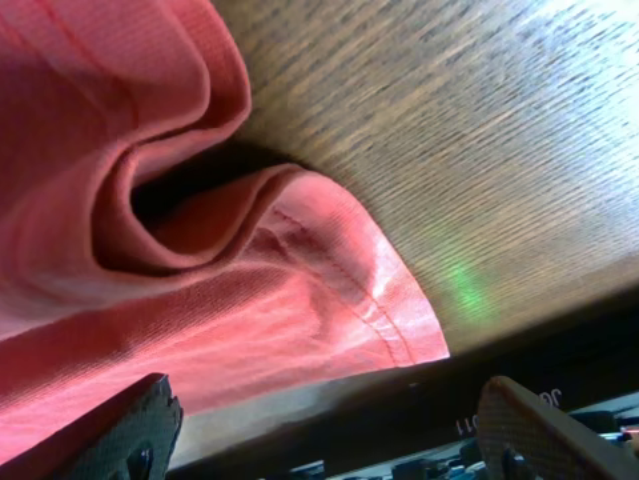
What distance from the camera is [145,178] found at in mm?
75

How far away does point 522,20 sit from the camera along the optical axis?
0.06m

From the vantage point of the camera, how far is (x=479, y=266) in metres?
0.12

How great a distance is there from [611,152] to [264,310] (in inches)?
3.51

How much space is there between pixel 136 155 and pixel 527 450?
82mm

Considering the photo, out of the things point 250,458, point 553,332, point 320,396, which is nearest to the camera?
point 553,332

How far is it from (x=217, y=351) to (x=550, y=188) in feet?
0.34

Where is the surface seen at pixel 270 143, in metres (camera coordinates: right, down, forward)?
(-0.008, -0.017, 0.075)

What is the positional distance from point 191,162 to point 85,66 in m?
0.02

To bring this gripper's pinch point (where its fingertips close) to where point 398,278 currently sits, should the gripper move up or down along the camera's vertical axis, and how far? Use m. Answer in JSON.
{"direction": "up", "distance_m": 0.024}

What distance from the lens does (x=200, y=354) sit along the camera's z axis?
13.7 centimetres

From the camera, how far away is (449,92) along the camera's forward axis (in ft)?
0.23

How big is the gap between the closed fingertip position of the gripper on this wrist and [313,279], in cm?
2.7

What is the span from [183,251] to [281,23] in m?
0.04

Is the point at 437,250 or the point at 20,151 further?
the point at 437,250

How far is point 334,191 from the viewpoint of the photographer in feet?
0.27

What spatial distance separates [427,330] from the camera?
0.14m

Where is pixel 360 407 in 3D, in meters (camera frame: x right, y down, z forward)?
(0.020, 0.083, 0.215)

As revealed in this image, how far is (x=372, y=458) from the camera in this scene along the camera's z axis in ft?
0.66

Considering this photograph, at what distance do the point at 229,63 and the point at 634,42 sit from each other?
0.209 ft

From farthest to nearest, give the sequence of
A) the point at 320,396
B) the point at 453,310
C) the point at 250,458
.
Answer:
the point at 250,458, the point at 320,396, the point at 453,310

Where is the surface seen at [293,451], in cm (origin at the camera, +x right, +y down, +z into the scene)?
(-1.4, 11.8, 24.1)

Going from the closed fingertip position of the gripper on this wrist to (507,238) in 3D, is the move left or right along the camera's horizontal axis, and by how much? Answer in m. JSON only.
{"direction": "right", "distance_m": 0.047}

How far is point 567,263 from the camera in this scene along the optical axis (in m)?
0.13

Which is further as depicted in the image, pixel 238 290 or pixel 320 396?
pixel 320 396

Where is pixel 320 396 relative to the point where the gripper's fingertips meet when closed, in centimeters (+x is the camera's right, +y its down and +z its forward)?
(-0.1, 3.6, 10.1)

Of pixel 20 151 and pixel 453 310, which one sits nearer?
pixel 20 151
